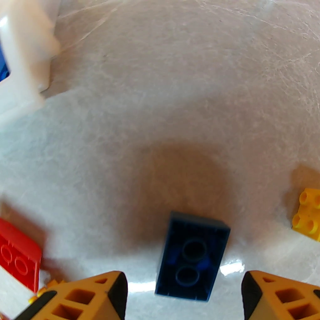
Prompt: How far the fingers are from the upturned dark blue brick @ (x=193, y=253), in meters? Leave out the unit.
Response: 0.016

